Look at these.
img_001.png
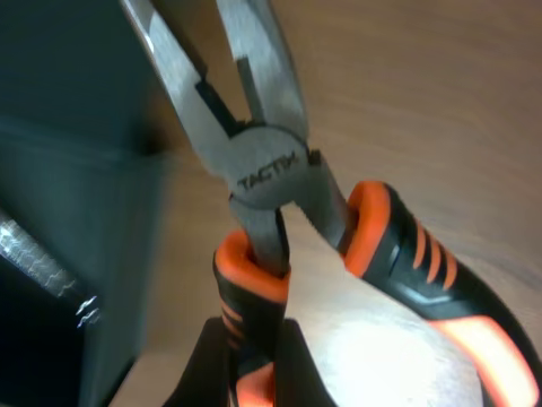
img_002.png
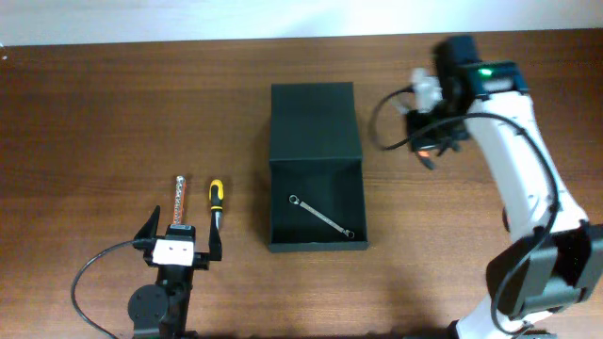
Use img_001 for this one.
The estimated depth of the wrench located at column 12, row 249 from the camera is 27.8 cm.
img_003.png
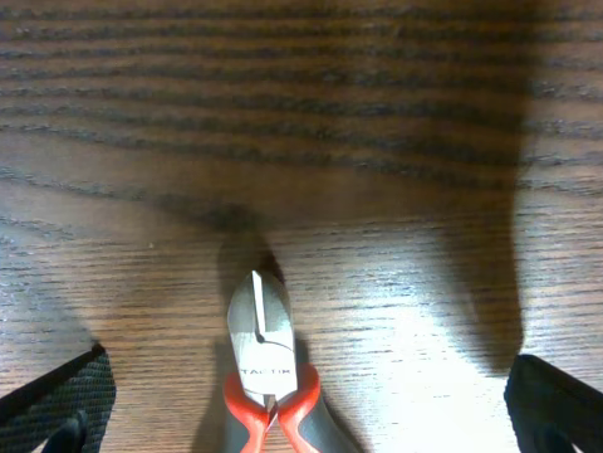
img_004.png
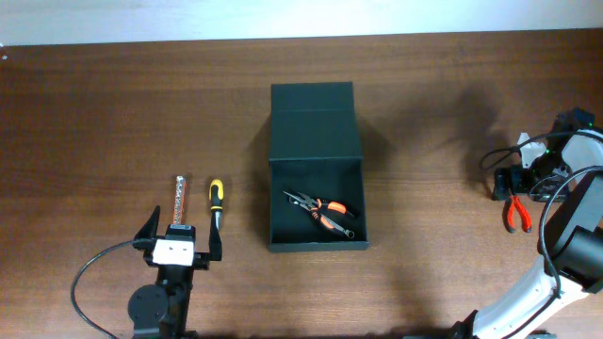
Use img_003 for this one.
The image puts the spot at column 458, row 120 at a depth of 7.1 cm.
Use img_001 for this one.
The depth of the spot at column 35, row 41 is 21.8 cm.
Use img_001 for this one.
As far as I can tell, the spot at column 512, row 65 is 23.4 cm from the camera.
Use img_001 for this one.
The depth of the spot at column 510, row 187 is 25.2 cm.
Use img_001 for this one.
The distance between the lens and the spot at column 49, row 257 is 27.8 cm.
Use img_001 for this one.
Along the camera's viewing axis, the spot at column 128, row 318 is 28.8 cm out.
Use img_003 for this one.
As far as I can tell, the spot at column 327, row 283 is 8.7 cm from the camera.
